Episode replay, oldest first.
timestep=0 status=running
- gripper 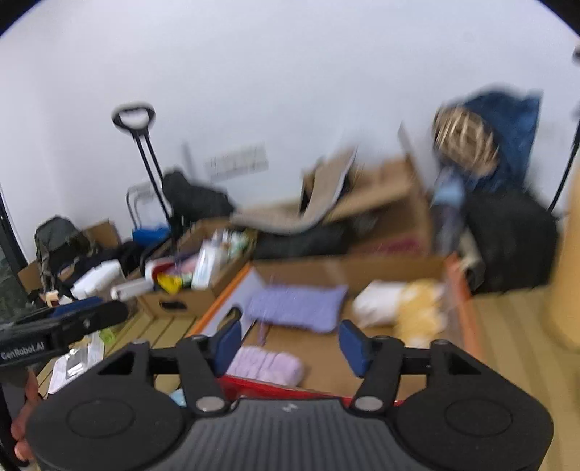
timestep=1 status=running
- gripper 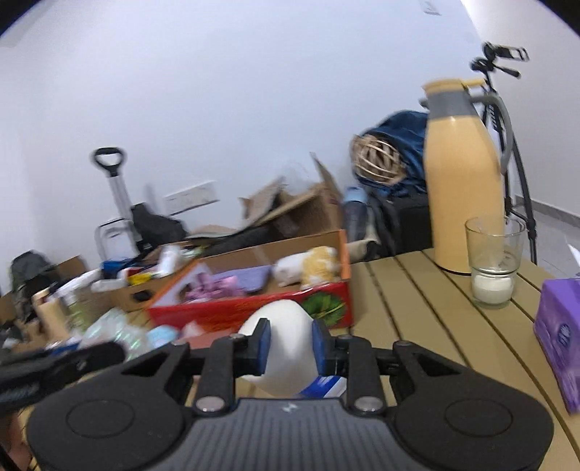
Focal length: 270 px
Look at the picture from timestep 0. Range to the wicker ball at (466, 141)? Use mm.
558 mm

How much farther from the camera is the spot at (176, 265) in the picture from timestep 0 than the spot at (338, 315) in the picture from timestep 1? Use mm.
205 mm

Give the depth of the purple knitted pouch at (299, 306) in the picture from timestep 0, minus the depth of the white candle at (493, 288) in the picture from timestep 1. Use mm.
122 mm

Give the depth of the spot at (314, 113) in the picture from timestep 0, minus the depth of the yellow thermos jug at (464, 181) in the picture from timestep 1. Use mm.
457 mm

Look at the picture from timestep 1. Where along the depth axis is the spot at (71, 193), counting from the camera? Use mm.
1106 mm

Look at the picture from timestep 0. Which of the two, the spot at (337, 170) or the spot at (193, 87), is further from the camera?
The spot at (193, 87)

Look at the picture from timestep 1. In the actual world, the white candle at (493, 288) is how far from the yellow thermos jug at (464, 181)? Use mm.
158 mm

